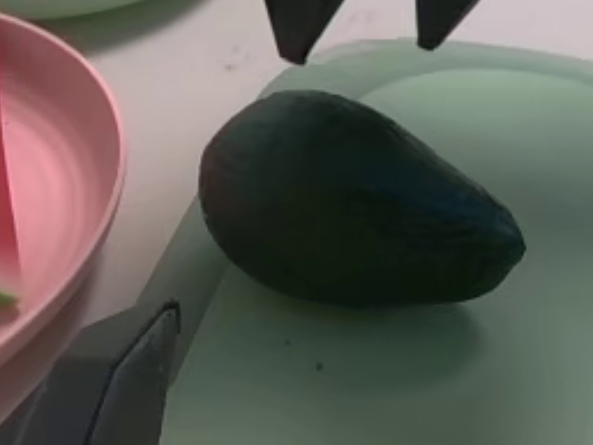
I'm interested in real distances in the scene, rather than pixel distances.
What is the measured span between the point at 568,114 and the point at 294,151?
15.1cm

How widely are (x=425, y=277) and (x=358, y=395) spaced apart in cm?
4.0

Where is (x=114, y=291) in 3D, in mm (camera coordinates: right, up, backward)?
(-58, -23, -295)

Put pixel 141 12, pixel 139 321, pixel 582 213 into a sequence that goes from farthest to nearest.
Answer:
pixel 141 12 > pixel 582 213 > pixel 139 321

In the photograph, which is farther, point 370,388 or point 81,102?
point 81,102

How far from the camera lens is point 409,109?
1.177 ft

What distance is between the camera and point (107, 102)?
0.323 m

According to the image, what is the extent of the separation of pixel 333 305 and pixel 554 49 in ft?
0.572

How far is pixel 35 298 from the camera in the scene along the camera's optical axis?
0.922 feet

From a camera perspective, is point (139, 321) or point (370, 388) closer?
point (139, 321)

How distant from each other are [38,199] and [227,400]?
0.341 ft

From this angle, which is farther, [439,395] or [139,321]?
[439,395]

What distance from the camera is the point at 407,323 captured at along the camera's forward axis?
0.281 m

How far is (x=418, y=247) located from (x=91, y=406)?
169 millimetres

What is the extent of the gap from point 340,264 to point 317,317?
0.102 feet

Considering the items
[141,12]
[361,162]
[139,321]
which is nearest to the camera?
[139,321]

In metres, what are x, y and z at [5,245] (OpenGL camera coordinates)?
(-0.088, -0.008, -0.284)

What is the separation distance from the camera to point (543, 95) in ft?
1.202

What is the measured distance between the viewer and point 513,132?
13.76 inches

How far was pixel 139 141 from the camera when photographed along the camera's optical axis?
0.347m

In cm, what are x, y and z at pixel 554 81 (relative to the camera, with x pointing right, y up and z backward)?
(10.6, 5.7, -37.3)

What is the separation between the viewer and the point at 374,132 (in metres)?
0.259

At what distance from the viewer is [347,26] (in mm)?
402
